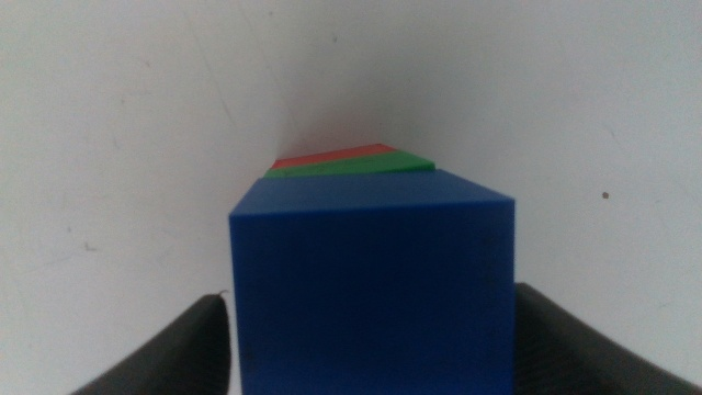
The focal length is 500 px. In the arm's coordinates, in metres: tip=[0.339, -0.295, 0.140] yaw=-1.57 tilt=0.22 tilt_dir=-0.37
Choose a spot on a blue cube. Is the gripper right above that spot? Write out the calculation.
Blue cube: at (373, 286)
Spot straight below the gripper: (372, 319)
Gap right in the picture ≈ -0.003 m
Gap up in the picture ≈ 0.019 m
Picture right, in the arm's axes = (cos(yaw), sin(yaw)) = (cos(-1.57), sin(-1.57)) = (0.001, -1.000)
Picture up, in the arm's axes = (-sin(yaw), cos(yaw)) = (1.000, 0.001)
Move = gap right × picture right + gap up × picture up = -0.003 × (0.001, -1.000) + 0.019 × (1.000, 0.001) = (0.019, 0.003) m
Goal = tip + move = (0.339, -0.295) + (0.019, 0.003) = (0.358, -0.292) m
Distance to move = √(0.019² + 0.003²) = 0.019 m
Lined up (within 0.02 m)? 0.019 < 0.02, so yes
